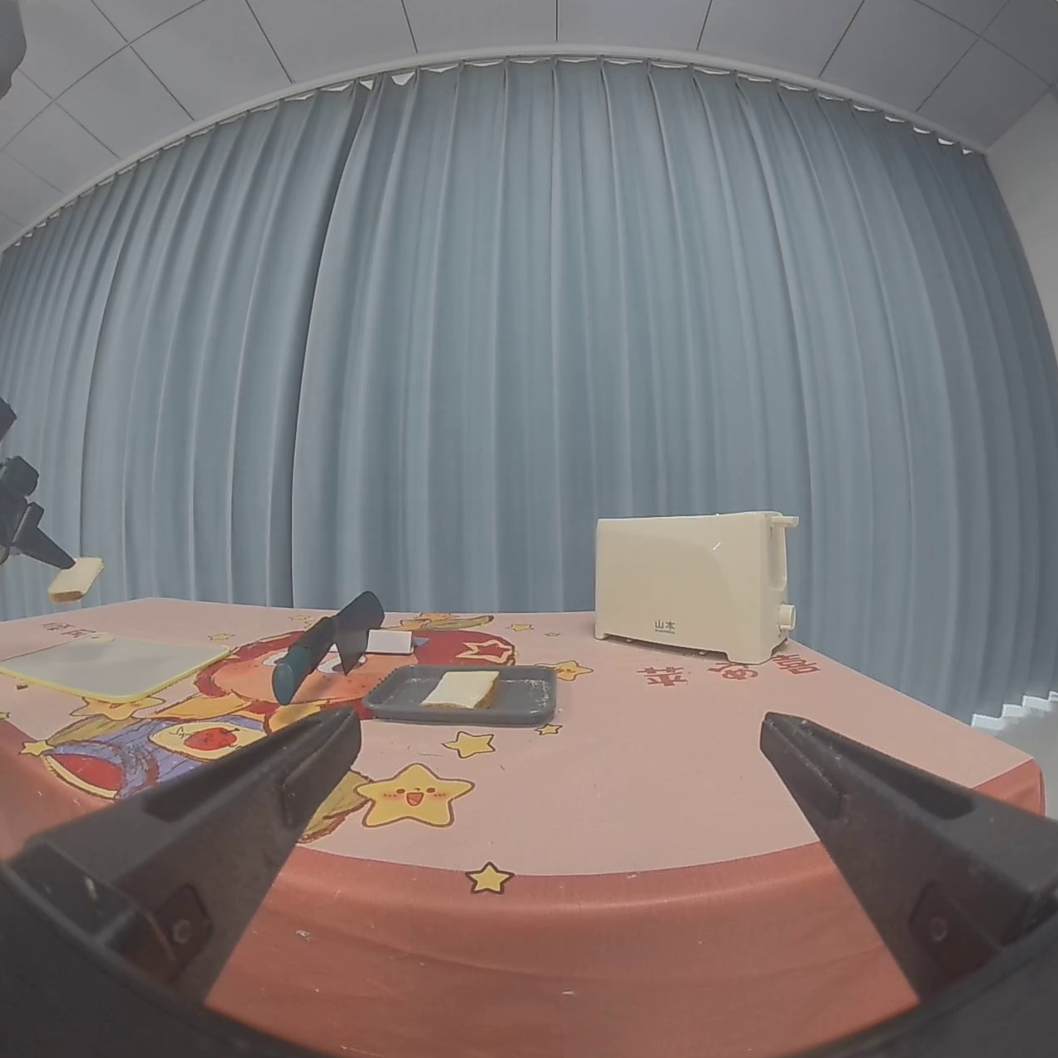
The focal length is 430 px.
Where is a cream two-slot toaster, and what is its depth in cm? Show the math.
Location: (699, 583)
Opposite edges: (694, 649), (697, 516)
Apparent span = √((697 − 694)² + (649 − 516)²) = 133 px
Physical span ≈ 14.8 cm
Depth = focal length × physical span / apparent span = 430 × 14.8 / 133 = 47.8 cm
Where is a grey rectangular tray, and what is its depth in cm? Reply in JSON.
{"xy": [528, 689], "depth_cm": 37.1}
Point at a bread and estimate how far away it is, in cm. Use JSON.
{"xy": [461, 689], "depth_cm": 34.7}
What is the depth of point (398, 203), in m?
1.267
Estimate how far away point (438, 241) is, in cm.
124.8
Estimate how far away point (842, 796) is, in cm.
6.7
